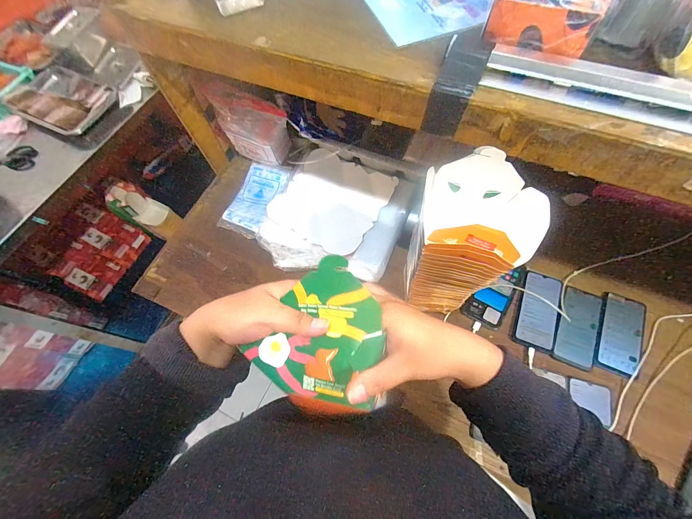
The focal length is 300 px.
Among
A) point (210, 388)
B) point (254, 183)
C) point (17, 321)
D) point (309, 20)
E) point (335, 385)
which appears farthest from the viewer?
point (17, 321)

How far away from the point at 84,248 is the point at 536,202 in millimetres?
1637

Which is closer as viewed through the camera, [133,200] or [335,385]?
[335,385]

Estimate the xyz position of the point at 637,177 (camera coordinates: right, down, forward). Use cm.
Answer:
(33.1, -9.3, 34.5)

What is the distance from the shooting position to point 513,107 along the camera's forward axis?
1.124 feet

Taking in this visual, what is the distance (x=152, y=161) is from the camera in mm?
1326

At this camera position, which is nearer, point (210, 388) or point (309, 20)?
point (210, 388)

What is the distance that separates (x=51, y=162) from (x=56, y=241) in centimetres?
52.7

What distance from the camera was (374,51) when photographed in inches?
15.58

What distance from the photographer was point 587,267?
2.116 feet

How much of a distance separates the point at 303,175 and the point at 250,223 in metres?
0.185

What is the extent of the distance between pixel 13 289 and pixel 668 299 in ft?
6.025

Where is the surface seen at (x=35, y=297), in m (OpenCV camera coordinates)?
(-1.126, 0.138, 1.102)

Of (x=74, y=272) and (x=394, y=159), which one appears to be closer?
(x=394, y=159)

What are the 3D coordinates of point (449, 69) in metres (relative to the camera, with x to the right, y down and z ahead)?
(0.122, -0.224, 0.358)

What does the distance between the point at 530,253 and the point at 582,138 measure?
14.0 centimetres

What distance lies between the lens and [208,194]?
80.8 centimetres

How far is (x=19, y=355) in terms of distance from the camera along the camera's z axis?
3.410 ft

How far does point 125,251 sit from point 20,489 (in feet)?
4.588

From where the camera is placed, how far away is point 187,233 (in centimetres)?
75.3

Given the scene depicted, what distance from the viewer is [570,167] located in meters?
0.367

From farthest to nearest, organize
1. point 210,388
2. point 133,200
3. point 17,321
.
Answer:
point 133,200 → point 17,321 → point 210,388

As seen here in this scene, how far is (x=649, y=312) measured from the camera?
0.606 meters
